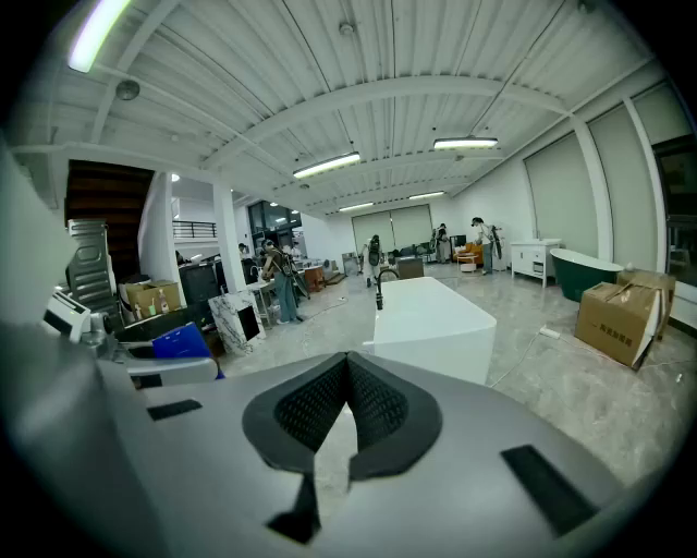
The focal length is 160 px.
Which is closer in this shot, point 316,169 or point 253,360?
point 253,360

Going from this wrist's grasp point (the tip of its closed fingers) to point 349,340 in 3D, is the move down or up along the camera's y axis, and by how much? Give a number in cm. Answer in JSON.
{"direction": "down", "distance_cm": 74.6}

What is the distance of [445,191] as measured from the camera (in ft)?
15.872

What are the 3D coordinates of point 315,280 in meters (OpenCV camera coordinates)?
(-1.113, 0.140, 5.026)

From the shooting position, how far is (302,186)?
3060 mm

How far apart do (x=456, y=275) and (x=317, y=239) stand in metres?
4.730

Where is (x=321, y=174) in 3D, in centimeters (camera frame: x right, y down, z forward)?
(-66.0, -227.5, 333.6)

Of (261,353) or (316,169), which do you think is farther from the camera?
(316,169)

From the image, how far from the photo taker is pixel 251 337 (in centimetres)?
195.9

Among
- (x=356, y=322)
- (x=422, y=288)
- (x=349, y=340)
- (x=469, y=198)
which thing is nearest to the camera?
(x=422, y=288)

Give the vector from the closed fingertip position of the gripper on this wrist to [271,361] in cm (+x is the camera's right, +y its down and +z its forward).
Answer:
(-90.8, 92.8, 156.0)

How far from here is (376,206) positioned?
17.886 ft

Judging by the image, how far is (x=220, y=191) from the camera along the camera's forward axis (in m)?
2.126

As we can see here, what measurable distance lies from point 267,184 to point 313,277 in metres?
2.849

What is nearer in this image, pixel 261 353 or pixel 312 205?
pixel 261 353

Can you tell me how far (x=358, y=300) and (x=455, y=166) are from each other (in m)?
4.350

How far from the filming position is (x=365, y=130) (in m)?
2.108

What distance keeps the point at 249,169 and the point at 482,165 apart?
5628 mm

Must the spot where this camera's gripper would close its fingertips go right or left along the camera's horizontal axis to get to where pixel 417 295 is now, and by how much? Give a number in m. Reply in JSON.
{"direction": "right", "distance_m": 0.624}

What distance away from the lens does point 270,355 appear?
1783 millimetres

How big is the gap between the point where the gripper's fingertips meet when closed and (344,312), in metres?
2.908

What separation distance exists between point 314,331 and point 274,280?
114.7cm

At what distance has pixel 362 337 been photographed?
78.30 inches

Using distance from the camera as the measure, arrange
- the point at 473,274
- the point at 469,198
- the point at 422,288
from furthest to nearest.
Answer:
the point at 469,198, the point at 473,274, the point at 422,288

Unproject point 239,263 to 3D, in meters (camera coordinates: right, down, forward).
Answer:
(-1.862, -0.214, 2.426)

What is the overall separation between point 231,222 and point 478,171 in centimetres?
617.3

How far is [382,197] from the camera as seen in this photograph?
201.60 inches
